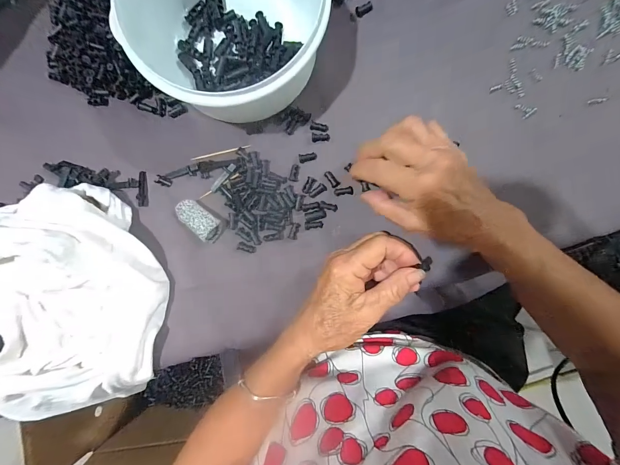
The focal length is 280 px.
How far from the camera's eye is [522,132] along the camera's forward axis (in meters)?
0.281

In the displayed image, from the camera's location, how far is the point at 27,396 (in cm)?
26.9

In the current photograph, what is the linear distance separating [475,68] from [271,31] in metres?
0.231

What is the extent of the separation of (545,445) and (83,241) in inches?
15.65

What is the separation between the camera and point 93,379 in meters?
0.267

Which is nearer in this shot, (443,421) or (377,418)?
(443,421)

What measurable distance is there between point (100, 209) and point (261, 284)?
168 millimetres

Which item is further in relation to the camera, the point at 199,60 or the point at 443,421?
the point at 199,60

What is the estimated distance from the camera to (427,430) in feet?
0.682

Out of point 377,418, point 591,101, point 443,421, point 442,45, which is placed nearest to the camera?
point 443,421

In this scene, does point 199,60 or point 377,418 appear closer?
point 377,418

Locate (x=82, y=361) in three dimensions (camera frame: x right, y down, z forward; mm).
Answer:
(-213, 121, 265)

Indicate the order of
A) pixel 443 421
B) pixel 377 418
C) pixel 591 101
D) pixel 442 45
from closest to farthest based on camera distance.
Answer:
pixel 443 421 → pixel 377 418 → pixel 591 101 → pixel 442 45

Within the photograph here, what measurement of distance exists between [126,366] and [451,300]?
0.348 meters

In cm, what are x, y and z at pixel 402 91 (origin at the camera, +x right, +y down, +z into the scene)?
(12.7, -19.4, 39.0)

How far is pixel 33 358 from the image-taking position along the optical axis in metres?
0.260

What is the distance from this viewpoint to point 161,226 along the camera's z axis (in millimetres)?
287

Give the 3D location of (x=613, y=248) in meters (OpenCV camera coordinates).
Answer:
(0.444, 0.024, 0.414)

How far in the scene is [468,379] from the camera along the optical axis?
0.250 meters

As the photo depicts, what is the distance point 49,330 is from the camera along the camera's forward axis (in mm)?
258

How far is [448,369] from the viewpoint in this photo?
0.860 ft

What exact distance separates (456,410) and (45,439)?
0.716m

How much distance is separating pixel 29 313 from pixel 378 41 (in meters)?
0.492
